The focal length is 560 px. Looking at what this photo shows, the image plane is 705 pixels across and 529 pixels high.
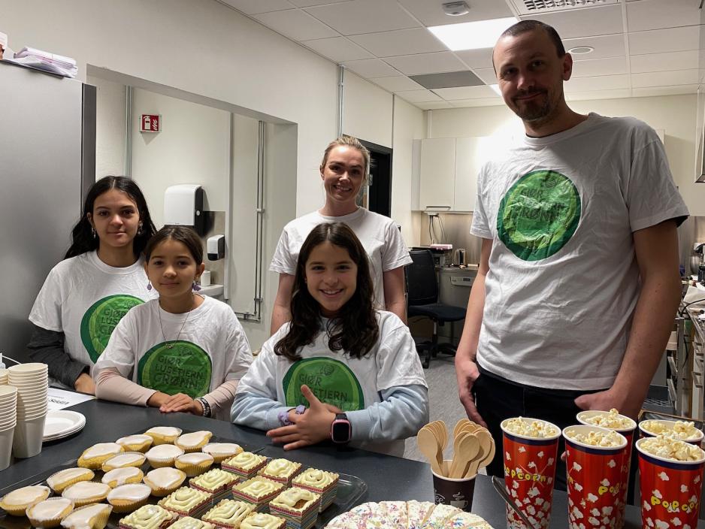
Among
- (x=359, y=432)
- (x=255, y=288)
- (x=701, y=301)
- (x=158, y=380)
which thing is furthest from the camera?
(x=255, y=288)

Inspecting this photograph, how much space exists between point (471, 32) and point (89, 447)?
3.52 m

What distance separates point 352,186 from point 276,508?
1424mm

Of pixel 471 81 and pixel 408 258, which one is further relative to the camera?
pixel 471 81

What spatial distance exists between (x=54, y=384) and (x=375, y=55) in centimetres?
347

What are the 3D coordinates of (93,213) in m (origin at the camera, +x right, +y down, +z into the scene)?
(-0.88, -0.18, 1.90)

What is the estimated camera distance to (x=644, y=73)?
4.61 metres

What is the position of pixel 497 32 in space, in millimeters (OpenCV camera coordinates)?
(992, -1582, 3799)

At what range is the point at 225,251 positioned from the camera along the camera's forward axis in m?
4.40

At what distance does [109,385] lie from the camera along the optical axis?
154cm

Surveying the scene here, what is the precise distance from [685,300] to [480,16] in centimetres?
221

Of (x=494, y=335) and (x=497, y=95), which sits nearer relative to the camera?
(x=494, y=335)

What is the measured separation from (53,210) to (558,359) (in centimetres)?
177

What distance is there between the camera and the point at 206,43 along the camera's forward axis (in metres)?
3.28

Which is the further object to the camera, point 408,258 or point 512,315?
point 408,258

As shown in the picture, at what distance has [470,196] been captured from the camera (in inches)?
235

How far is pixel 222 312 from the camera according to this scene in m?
1.80

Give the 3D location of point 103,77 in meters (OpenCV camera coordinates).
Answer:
(-1.25, -0.94, 2.79)

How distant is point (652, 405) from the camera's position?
13.0 feet

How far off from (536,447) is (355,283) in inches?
32.2

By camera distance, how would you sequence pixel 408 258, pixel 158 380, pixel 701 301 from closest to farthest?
pixel 158 380
pixel 408 258
pixel 701 301

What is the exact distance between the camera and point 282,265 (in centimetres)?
223

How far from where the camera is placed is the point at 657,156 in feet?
4.32
